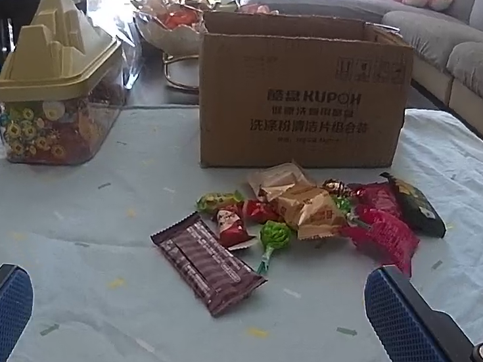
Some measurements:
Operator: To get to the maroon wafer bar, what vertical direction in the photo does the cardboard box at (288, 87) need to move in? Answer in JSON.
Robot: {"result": "down"}
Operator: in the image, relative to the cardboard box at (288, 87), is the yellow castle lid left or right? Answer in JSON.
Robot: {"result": "left"}
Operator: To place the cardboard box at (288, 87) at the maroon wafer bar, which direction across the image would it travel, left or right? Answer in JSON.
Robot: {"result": "left"}
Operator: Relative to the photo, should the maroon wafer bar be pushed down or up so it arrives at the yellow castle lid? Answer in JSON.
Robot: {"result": "up"}
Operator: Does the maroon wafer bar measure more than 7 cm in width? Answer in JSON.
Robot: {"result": false}
